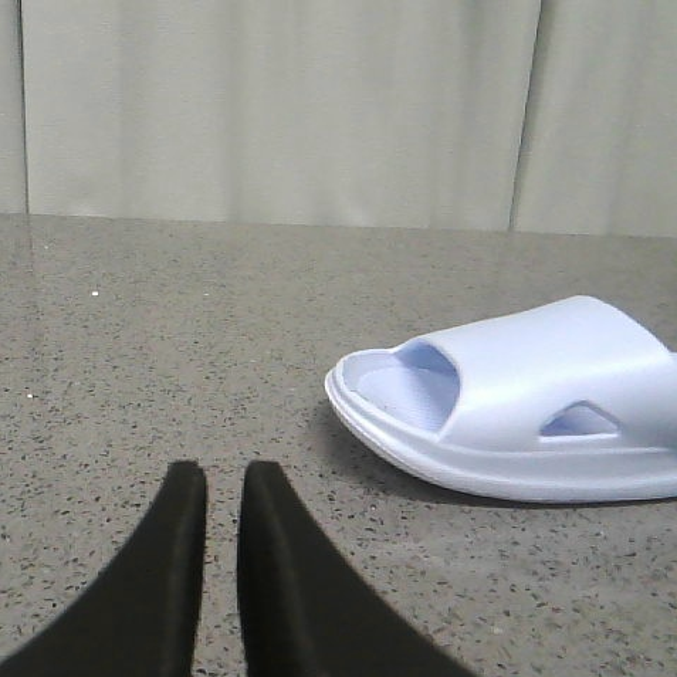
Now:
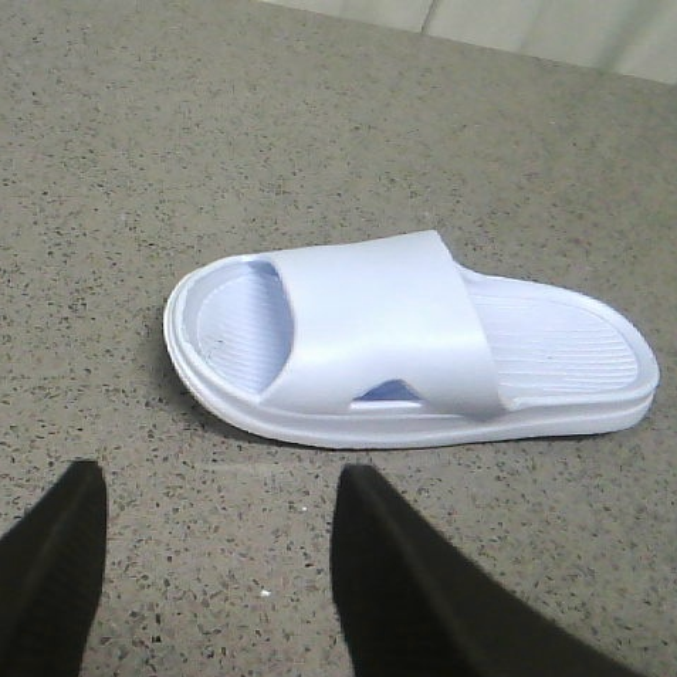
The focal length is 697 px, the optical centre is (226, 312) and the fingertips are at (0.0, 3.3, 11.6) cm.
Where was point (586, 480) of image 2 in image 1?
out of view
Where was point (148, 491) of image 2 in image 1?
[339, 542]
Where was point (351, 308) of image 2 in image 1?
[514, 351]
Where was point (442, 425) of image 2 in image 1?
[649, 465]
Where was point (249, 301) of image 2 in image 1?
[405, 381]
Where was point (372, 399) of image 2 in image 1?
[561, 432]
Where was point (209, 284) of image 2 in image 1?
[362, 365]
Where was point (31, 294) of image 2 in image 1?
[194, 404]
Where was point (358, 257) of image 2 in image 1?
[515, 322]
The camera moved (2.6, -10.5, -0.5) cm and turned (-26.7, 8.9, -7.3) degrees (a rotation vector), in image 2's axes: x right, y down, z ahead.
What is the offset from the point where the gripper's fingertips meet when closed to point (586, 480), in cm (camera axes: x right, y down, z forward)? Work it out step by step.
Match in image 1: out of view, so can't triangulate
Depth by eye ≈ 31.8 cm
Right of the camera ≈ 16.2 cm
Down from the camera ≈ 7.6 cm
Offset = (right, down, depth) − fingertips = (16.2, 7.6, 31.8) − (0.0, 3.3, 11.6) = (16.2, 4.3, 20.2) cm
If I closed now, would that point be between the fingertips? no
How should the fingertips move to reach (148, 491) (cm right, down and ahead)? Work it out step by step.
Match in image 1: (339, 542)
Lens distortion: small
Without the rotation = (339, 542) rotated by (26.7, -8.9, 7.3) degrees = (218, 213)
Disparity in y = 213 − 491 = -278 px
Pixels from centre = 213 − 312 = -99 px
Depth = (focal length × move down − pixels from centre × move ahead) / disparity = (697 × (-10.5) − (-99) × (-0.5)) / (-278) = (-7318.5 − 49.5) / (-278) = -7368 / (-278) = 26.5 cm
Right of the camera = (x − centre x) × depth / focal length = (148 − 226) × 26.5 / 697 = -3.0 cm
Down from the camera = (y − centre y) × depth / focal length = (491 − 312) × 26.5 / 697 = 6.8 cm
Offset = (right, down, depth) − fingertips = (-3.0, 6.8, 26.5) − (0.0, 3.3, 11.6) = (-3.0, 3.5, 14.9) cm
If I closed now, would that point be between the fingertips? no
